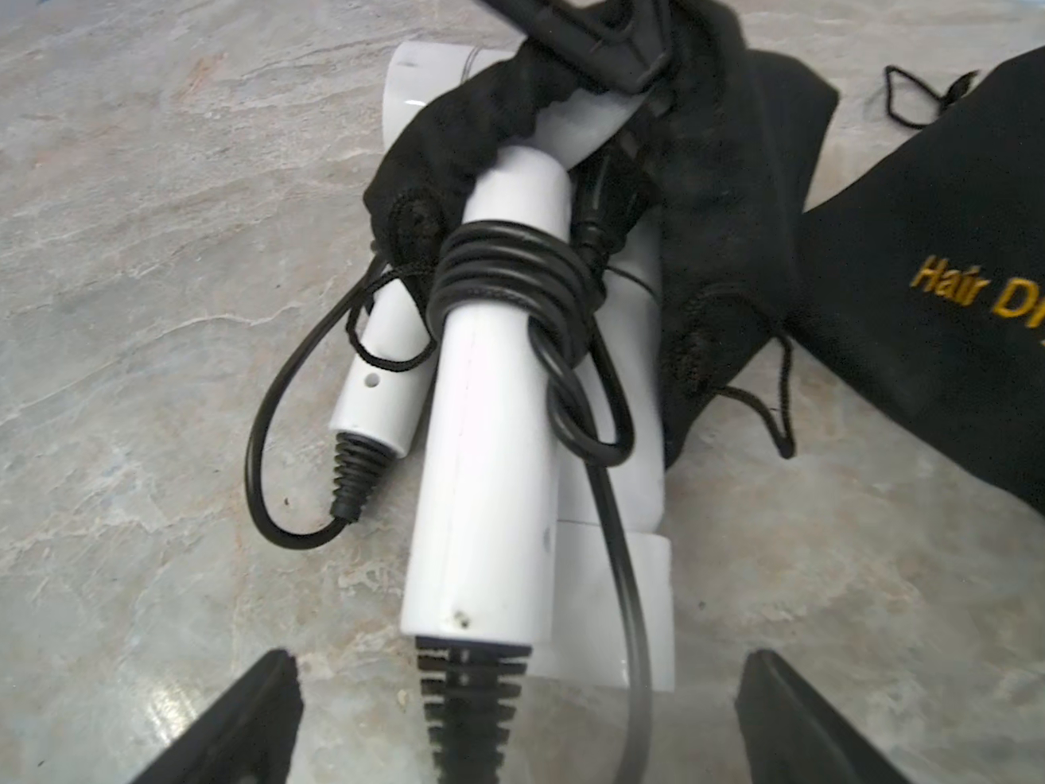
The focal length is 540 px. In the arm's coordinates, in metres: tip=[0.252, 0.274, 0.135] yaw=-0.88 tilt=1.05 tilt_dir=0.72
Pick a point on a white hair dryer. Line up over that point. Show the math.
White hair dryer: pixel (490, 474)
Where the gripper would land: (542, 717)
Error right in the image: about -0.009 m
Error up in the image: about 0.039 m
Image right, in the arm's axes = (cos(yaw), sin(yaw)) = (cos(-0.88), sin(-0.88)) = (0.637, -0.771)
Image up, in the arm's axes = (-sin(yaw), cos(yaw)) = (0.771, 0.637)
Move = error right * image right + error up * image up = -0.009 * (0.637, -0.771) + 0.039 * (0.771, 0.637) = (0.024, 0.032) m
Target = tip + move = (0.252, 0.274) + (0.024, 0.032) = (0.276, 0.306) m
Length of the move = sqrt(0.024^2 + 0.032^2) = 0.040 m
Lined up before the move (within 0.02 m)? 0.040 >= 0.02, so no
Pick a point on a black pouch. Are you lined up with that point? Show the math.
Black pouch: pixel (715, 145)
Where the gripper would land: (542, 717)
Error right in the image: about 0.051 m
Error up in the image: about 0.124 m
Image right, in the arm's axes = (cos(yaw), sin(yaw)) = (cos(-0.88), sin(-0.88)) = (0.637, -0.771)
Image up, in the arm's axes = (-sin(yaw), cos(yaw)) = (0.771, 0.637)
Move = error right * image right + error up * image up = 0.051 * (0.637, -0.771) + 0.124 * (0.771, 0.637) = (0.128, 0.040) m
Target = tip + move = (0.252, 0.274) + (0.128, 0.040) = (0.380, 0.314) m
Length of the move = sqrt(0.128^2 + 0.040^2) = 0.134 m
Lined up (within 0.02 m)? 0.134 >= 0.02, so no
